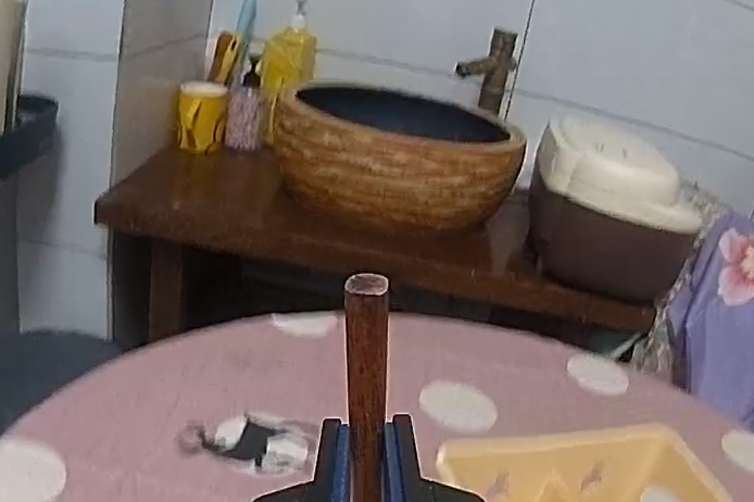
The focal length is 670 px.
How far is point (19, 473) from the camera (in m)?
0.406
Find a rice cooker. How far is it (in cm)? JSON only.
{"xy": [614, 212], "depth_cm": 78.6}
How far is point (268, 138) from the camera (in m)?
1.159
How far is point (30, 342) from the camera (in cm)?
94.8
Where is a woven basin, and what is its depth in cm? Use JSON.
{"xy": [399, 159], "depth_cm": 83.9}
